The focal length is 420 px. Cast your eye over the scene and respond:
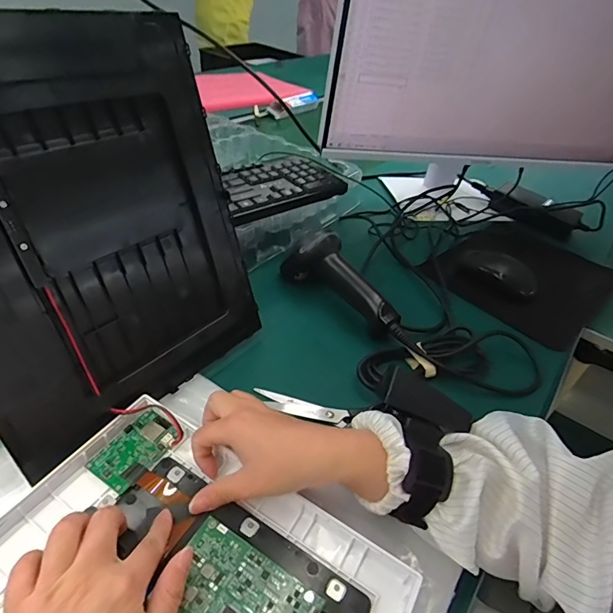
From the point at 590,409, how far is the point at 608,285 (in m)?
1.00

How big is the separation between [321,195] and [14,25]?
38.9 cm

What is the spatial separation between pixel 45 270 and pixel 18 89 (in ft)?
0.38

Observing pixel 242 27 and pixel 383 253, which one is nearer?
pixel 383 253

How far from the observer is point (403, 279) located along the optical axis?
1.884 feet

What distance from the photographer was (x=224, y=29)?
2.30 metres

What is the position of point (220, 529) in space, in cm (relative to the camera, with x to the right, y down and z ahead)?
(-5.9, 15.4, 29.3)

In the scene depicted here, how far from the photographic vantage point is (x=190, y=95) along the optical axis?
363mm

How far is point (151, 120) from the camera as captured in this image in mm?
336

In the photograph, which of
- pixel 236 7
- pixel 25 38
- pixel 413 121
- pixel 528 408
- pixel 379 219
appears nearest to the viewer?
pixel 25 38

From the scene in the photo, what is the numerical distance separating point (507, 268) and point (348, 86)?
1.071 ft

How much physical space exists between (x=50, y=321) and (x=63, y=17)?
20.3cm

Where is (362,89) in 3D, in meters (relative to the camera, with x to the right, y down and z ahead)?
(0.076, -0.297, 0.579)

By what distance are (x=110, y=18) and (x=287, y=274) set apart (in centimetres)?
31.4

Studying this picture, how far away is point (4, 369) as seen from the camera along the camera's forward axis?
0.28 m

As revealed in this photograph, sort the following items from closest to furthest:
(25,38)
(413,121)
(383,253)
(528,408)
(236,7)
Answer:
(25,38) < (528,408) < (383,253) < (413,121) < (236,7)

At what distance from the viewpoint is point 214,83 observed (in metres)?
1.11

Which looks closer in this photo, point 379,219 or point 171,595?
point 171,595

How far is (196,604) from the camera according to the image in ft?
0.84

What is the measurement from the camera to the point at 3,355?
10.86 inches

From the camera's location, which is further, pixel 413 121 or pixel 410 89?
pixel 413 121

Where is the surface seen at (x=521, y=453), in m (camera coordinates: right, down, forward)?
(0.147, 0.101, 0.289)

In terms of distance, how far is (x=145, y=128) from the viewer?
33.5 cm
